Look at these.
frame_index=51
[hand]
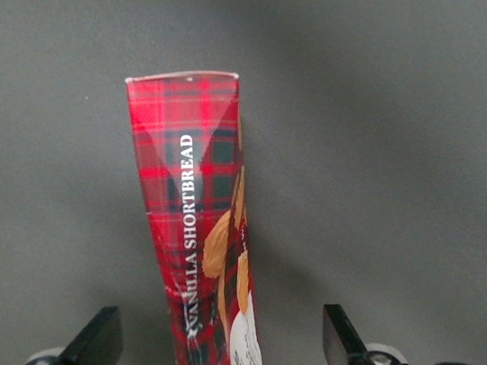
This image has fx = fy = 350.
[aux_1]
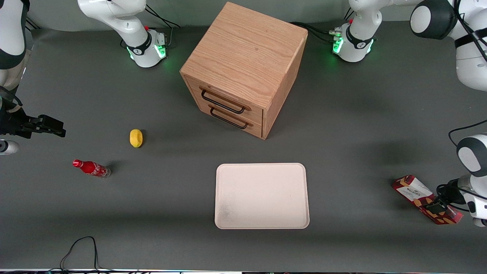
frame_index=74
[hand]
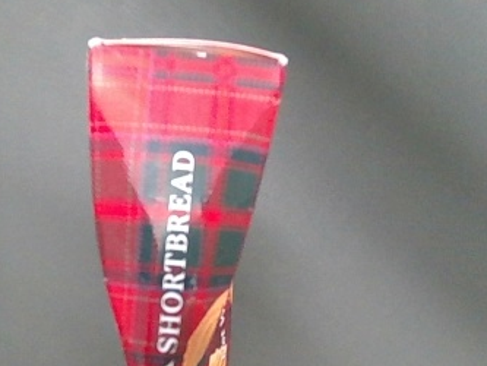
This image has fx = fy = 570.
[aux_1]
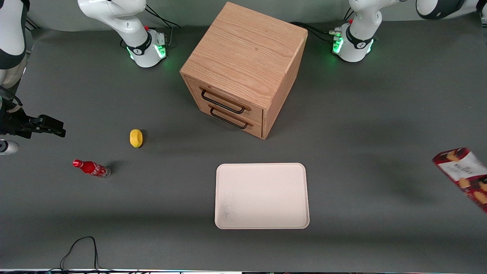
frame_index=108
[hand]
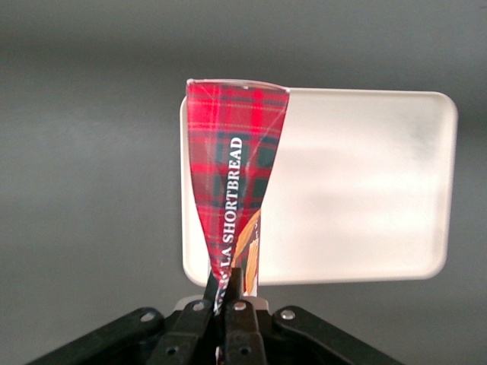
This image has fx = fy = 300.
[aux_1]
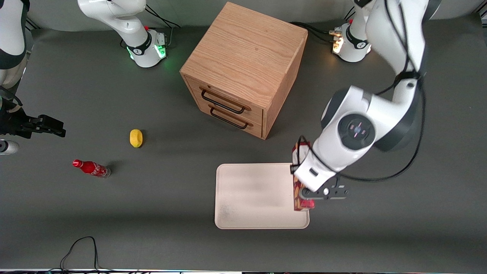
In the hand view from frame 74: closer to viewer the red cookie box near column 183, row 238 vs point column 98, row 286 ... the red cookie box near column 183, row 238
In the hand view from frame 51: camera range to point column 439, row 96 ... 24.1 centimeters
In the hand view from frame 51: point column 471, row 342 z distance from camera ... 25.4 centimeters
